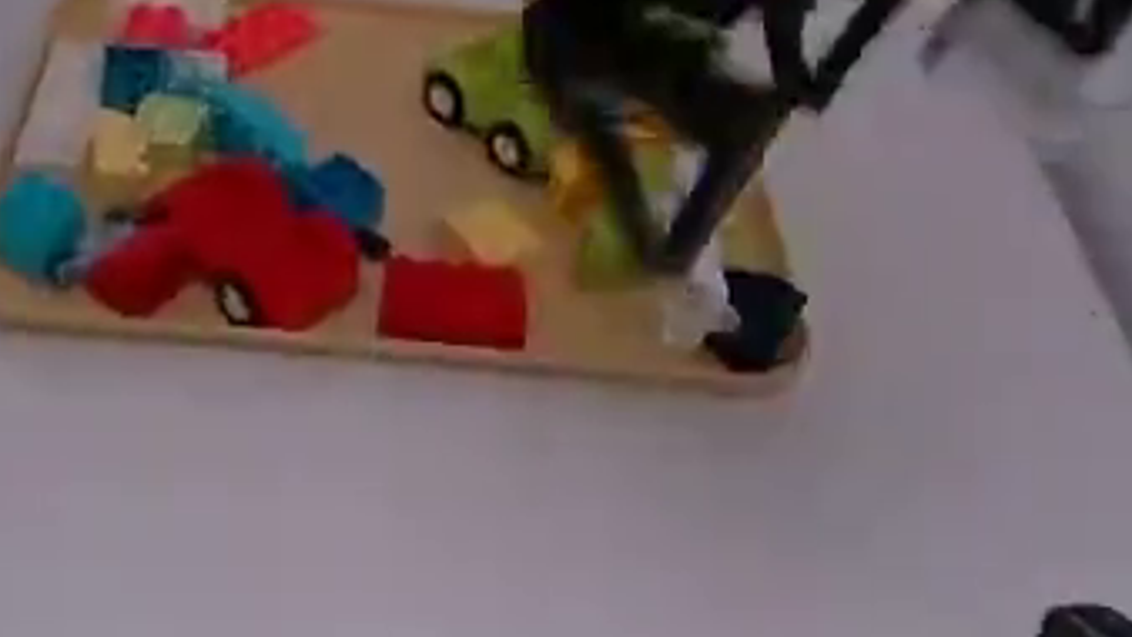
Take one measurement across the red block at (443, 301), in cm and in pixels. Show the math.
Real span: about 6.3 cm
Edge pixels: (383, 295), (527, 310)
Span in pixels = sqrt((527 - 383)^2 + (310 - 295)^2) = 145 px
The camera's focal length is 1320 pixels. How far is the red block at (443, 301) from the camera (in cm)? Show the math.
Depth = focal length * real span / span in pixels = 1320 * 6.3 / 145 = 57.4 cm
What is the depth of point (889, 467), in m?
0.559
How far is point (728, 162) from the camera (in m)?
0.326
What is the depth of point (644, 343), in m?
0.592
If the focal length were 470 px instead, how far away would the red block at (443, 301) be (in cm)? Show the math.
Depth = focal length * real span / span in pixels = 470 * 6.3 / 145 = 20.4 cm
